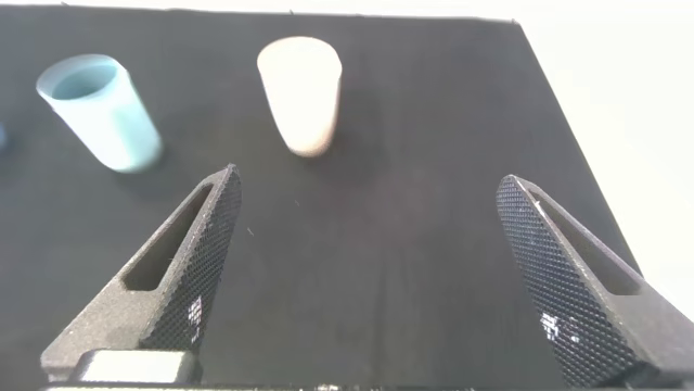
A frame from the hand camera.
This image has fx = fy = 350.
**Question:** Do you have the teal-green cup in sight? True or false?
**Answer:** true

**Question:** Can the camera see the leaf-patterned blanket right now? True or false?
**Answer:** false

